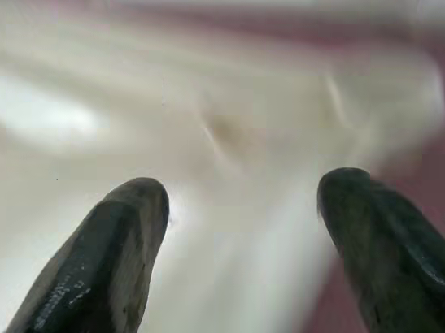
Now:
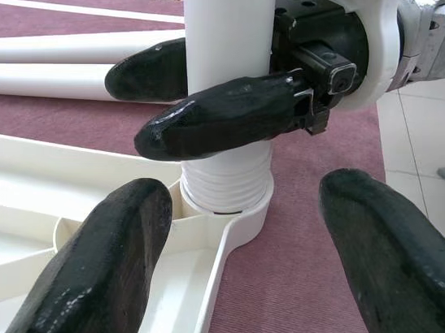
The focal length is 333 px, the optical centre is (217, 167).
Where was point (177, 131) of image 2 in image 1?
moved
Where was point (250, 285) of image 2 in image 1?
hidden
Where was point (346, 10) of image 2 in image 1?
out of view
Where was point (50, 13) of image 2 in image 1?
out of view
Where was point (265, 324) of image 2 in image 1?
hidden
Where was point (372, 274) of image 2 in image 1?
on the gripper
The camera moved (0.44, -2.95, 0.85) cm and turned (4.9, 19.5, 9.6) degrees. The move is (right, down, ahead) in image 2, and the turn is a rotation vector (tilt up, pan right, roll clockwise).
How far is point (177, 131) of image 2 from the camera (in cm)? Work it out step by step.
Match in image 1: it moved, so can't triangulate
Depth by eye ≈ 10.7 cm
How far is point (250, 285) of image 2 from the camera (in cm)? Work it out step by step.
Match in image 1: hidden, so can't triangulate
Depth by eye ≈ 19.1 cm
